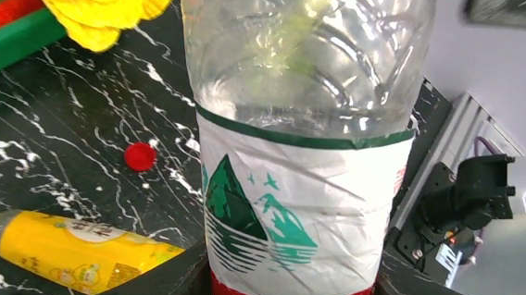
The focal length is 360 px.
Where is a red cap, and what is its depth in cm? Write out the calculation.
Pixel: (140, 154)
Edge pixels: (140, 142), (140, 171)
Size in the image = 171 - 142 = 29 px
Actual size ~ 3.5 cm
Depth = focal length * actual size / size in the image = 360 * 3.5 / 29 = 43.4 cm
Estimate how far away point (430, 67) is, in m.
0.742
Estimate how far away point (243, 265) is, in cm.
7.9
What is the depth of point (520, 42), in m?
0.626
